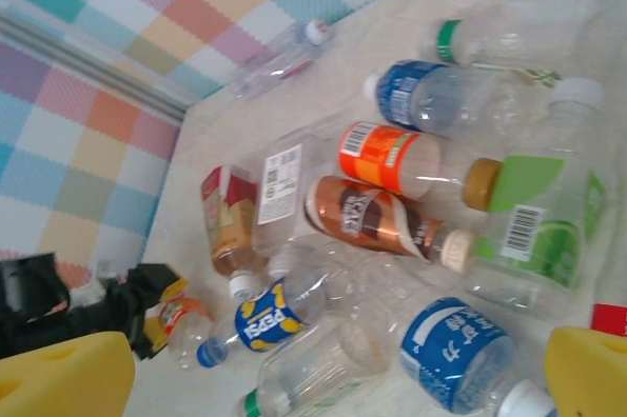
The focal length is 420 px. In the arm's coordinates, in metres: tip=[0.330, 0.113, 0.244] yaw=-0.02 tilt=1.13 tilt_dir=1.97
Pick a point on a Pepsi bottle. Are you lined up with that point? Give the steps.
Pepsi bottle: pixel (274, 315)
Where the gripper would land, going straight down: (594, 396)
Error right in the image ≈ -0.234 m
Error up in the image ≈ 0.077 m
Image right, in the arm's axes = (cos(yaw), sin(yaw)) = (cos(-0.02), sin(-0.02)) = (1.000, -0.020)
Image up, in the arm's axes = (-sin(yaw), cos(yaw)) = (0.020, 1.000)
Move = error right × image right + error up × image up = -0.234 × (1.000, -0.020) + 0.077 × (0.020, 1.000) = (-0.232, 0.082) m
Goal = tip + move = (0.330, 0.113) + (-0.232, 0.082) = (0.098, 0.195) m
Distance to move = √((-0.232)² + 0.082²) = 0.246 m
Lined up (within 0.02 m)? 0.246 ≥ 0.02, so no
